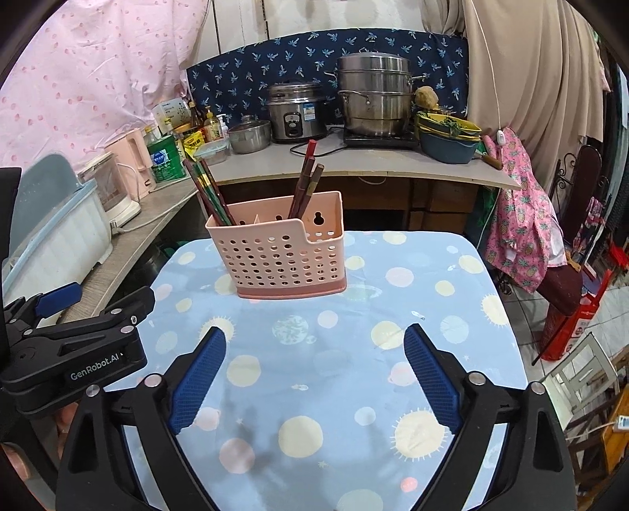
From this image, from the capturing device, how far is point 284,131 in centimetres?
87.3

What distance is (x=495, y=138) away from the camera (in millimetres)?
800

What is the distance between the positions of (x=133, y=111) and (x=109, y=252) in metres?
0.710

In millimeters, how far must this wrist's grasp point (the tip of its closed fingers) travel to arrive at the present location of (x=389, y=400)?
195

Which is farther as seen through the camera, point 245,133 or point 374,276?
point 245,133

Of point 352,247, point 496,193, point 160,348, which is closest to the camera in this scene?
point 160,348

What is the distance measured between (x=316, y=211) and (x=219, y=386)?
0.929 ft

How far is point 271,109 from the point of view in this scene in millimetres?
837

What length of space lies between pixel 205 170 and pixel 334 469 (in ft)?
1.379

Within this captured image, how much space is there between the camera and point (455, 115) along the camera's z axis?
824 mm

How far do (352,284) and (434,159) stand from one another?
62.1cm

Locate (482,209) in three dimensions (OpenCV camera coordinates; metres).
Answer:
(0.682, -0.224, 0.813)

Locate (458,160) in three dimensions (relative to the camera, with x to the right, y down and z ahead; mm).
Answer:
(488, -354, 677)

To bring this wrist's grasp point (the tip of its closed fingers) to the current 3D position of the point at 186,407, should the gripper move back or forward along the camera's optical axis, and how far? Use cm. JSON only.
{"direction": "back", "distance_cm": 5.9}

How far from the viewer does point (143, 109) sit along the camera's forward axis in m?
0.730

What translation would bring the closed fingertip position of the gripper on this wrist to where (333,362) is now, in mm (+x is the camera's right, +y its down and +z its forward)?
(21, 91, 169)

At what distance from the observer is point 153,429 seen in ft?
0.154

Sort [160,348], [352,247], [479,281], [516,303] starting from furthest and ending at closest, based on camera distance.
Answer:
[516,303] → [352,247] → [479,281] → [160,348]

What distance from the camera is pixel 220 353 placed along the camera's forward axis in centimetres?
10.8

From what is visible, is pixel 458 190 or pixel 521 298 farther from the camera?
pixel 521 298

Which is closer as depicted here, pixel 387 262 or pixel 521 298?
pixel 387 262

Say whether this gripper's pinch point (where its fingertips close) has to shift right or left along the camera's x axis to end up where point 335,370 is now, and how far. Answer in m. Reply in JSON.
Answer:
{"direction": "right", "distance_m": 0.024}

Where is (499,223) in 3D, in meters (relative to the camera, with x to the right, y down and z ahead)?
(0.710, -0.160, 0.741)

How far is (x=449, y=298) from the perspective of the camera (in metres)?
0.345

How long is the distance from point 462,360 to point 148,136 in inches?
51.70

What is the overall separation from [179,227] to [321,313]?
25.94 inches

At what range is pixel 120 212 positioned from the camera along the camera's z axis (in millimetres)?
546
